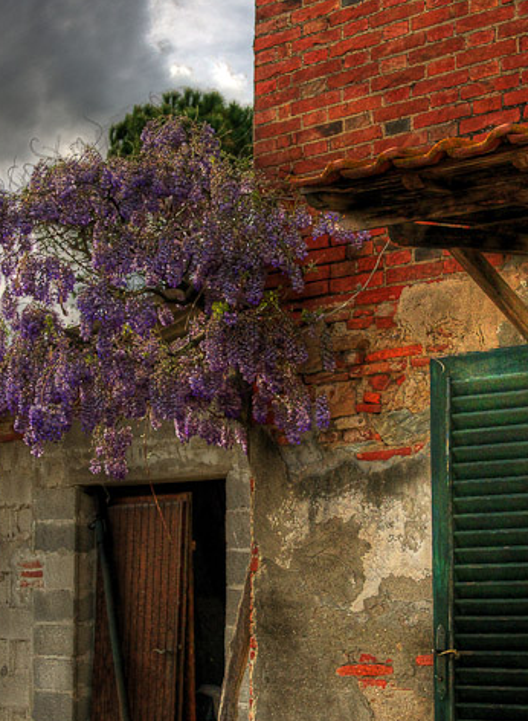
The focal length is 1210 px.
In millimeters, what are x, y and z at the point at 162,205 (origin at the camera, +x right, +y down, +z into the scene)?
(-491, -751, 5911)

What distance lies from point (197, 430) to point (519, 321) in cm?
176

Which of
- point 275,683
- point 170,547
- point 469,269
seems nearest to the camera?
point 469,269

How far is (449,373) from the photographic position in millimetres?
4943

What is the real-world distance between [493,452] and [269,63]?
2306mm

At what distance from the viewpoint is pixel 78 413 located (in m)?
6.66

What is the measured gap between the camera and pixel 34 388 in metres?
6.34

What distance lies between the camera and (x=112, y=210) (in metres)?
6.06

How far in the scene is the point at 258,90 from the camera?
5930 millimetres

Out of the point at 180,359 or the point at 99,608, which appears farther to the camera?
the point at 99,608

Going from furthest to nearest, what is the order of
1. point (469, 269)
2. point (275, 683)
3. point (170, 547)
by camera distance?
1. point (170, 547)
2. point (275, 683)
3. point (469, 269)

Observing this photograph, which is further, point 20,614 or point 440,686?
point 20,614

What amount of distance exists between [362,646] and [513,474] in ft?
3.44

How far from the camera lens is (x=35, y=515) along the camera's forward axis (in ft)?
27.6

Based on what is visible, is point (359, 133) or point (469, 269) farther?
point (359, 133)

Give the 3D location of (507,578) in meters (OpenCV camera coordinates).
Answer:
(0.95, 0.85, 4.66)

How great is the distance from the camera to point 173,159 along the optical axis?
19.5ft

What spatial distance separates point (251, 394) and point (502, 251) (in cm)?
142

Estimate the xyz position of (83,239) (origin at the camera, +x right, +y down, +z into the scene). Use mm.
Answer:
(-918, -615, 6199)

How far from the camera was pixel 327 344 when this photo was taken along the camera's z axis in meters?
5.41

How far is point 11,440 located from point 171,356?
3.43m

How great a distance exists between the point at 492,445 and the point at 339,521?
0.86 metres

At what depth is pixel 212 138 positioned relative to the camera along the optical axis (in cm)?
612
